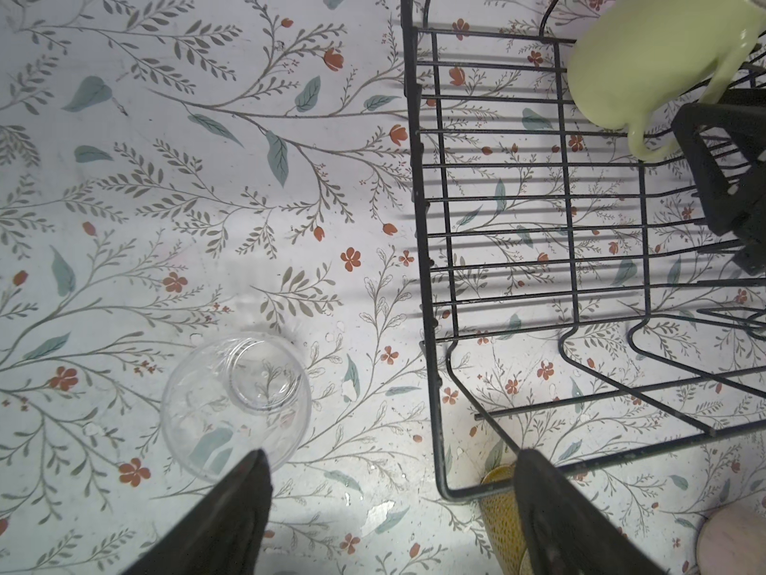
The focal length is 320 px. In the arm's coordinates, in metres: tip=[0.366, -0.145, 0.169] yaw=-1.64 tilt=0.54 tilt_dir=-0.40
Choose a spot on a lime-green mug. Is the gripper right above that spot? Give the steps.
Lime-green mug: at (655, 44)
Spot straight below the gripper: (363, 361)
Offset right in the picture ≈ 0.184 m
Offset up in the picture ≈ 0.201 m
Picture right, in the arm's axes = (cos(yaw), sin(yaw)) = (cos(-1.64), sin(-1.64)) = (-0.069, -0.998)
Picture up, in the arm's axes = (-sin(yaw), cos(yaw)) = (0.998, -0.069)
Move = offset right × picture right + offset up × picture up = 0.184 × (-0.069, -0.998) + 0.201 × (0.998, -0.069) = (0.188, -0.198) m
New position = tip + move = (0.366, -0.145) + (0.188, -0.198) = (0.554, -0.343) m
Distance to move = √(0.188² + (-0.198)²) = 0.273 m
Lined up (within 0.02 m)? 0.273 ≥ 0.02, so no
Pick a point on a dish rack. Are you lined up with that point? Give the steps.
Dish rack: at (572, 260)
Spot straight below the gripper: (363, 361)
Offset right in the picture ≈ 0.166 m
Offset up in the picture ≈ 0.076 m
Picture right, in the arm's axes = (cos(yaw), sin(yaw)) = (cos(-1.64), sin(-1.64)) = (-0.069, -0.998)
Picture up, in the arm's axes = (-sin(yaw), cos(yaw)) = (0.998, -0.069)
Move = offset right × picture right + offset up × picture up = 0.166 × (-0.069, -0.998) + 0.076 × (0.998, -0.069) = (0.064, -0.171) m
New position = tip + move = (0.366, -0.145) + (0.064, -0.171) = (0.430, -0.316) m
Distance to move = √(0.064² + (-0.171)²) = 0.183 m
Lined up (within 0.02 m)? 0.183 ≥ 0.02, so no
